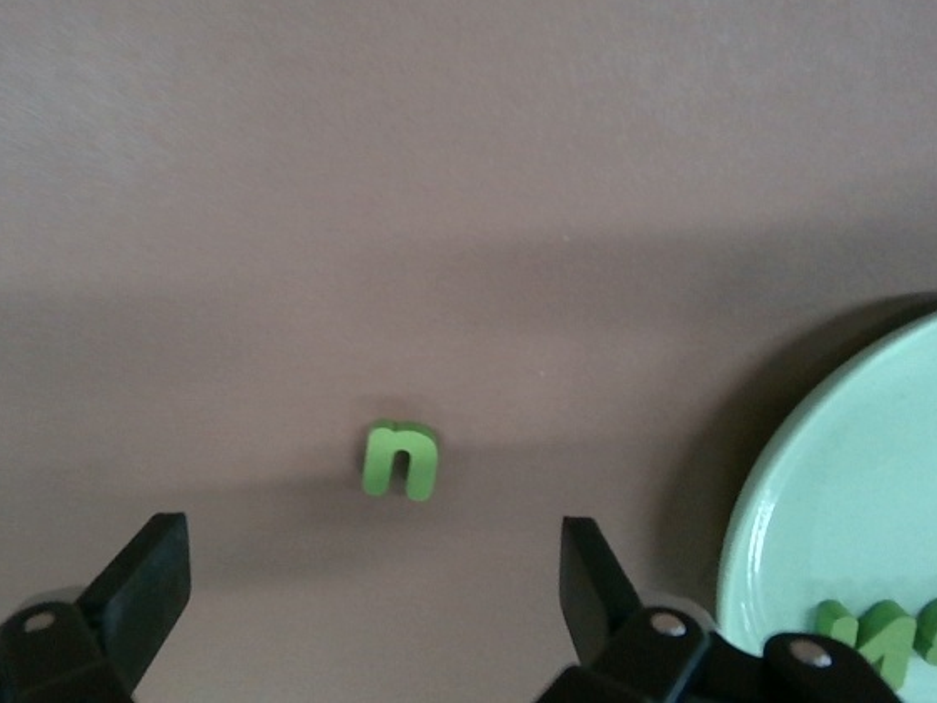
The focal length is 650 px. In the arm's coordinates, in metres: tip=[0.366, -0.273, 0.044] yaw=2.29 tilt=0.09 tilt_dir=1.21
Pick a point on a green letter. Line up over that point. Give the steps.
Green letter: at (388, 436)
Where the gripper would land: (377, 476)
Gap right in the image ≈ 0.004 m
Gap up in the image ≈ 0.014 m
Image right, in the arm's axes = (cos(yaw), sin(yaw)) = (cos(2.29), sin(2.29)) = (-0.659, 0.752)
Image up, in the arm's axes = (-sin(yaw), cos(yaw)) = (-0.752, -0.659)
Move = gap right × image right + gap up × image up = 0.004 × (-0.659, 0.752) + 0.014 × (-0.752, -0.659) = (-0.013, -0.006) m
Goal = tip + move = (0.366, -0.273) + (-0.013, -0.006) = (0.353, -0.279) m
Distance to move = √((-0.013)² + (-0.006)²) = 0.014 m
Lined up to begin with (within 0.02 m)? 0.014 < 0.02, so yes
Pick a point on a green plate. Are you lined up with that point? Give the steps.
Green plate: at (837, 518)
Where the gripper would land: (377, 476)
Gap right in the image ≈ 0.161 m
Gap up in the image ≈ -0.024 m
Image right, in the arm's axes = (cos(yaw), sin(yaw)) = (cos(2.29), sin(2.29)) = (-0.659, 0.752)
Image up, in the arm's axes = (-sin(yaw), cos(yaw)) = (-0.752, -0.659)
Move = gap right × image right + gap up × image up = 0.161 × (-0.659, 0.752) + (-0.024) × (-0.752, -0.659) = (-0.088, 0.137) m
Goal = tip + move = (0.366, -0.273) + (-0.088, 0.137) = (0.278, -0.136) m
Distance to move = √((-0.088)² + 0.137²) = 0.163 m
Lined up (within 0.02 m)? 0.163 ≥ 0.02, so no
